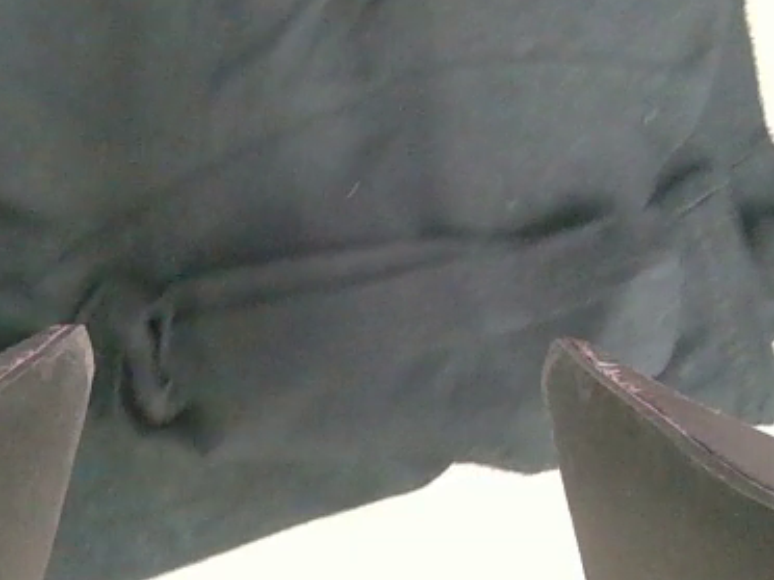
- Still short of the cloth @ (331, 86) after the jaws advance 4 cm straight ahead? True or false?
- True.
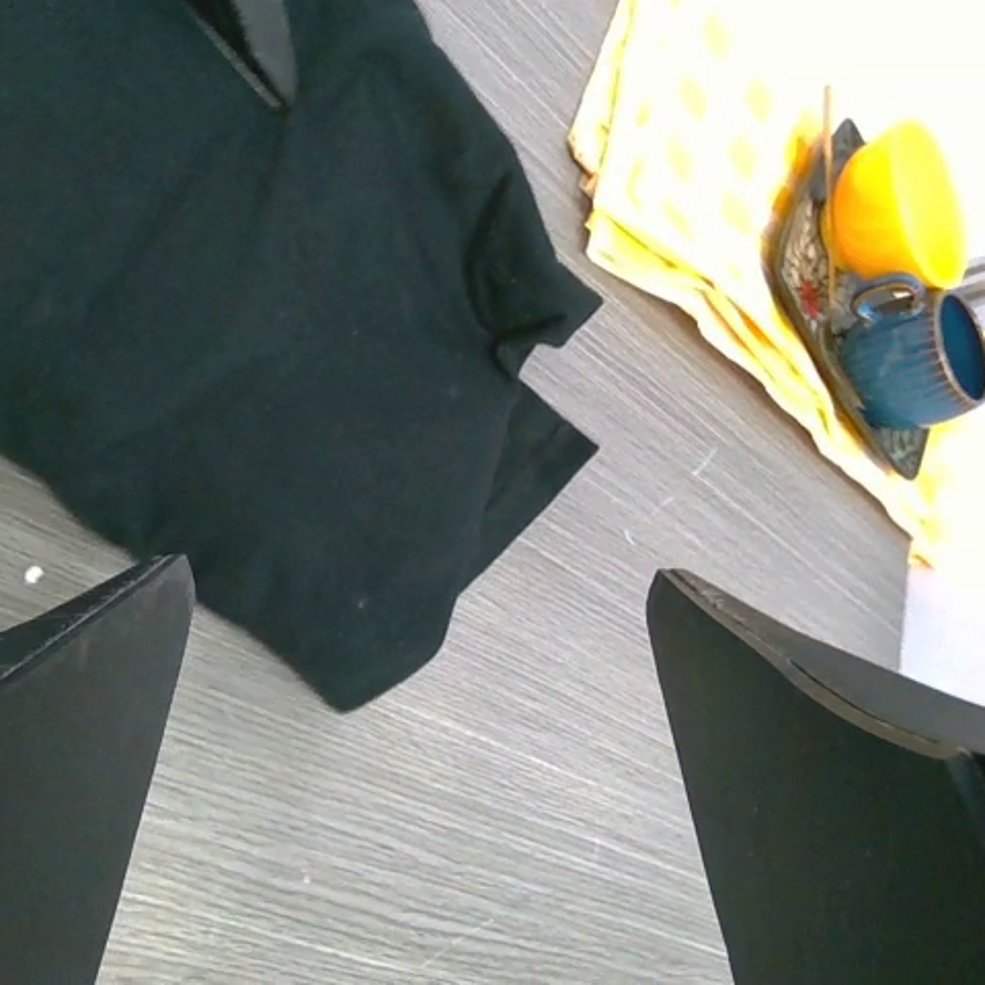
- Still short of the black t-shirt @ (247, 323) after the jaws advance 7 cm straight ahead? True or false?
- True.
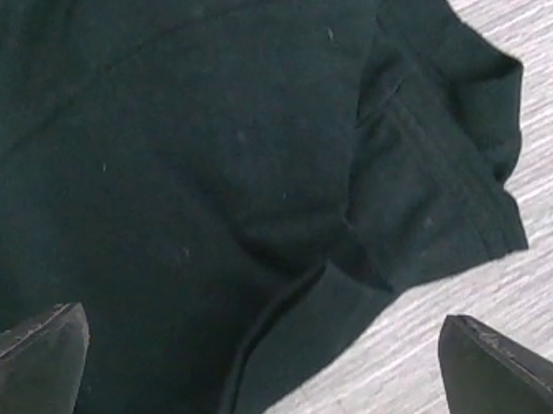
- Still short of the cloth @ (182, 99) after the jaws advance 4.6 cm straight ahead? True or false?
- True.
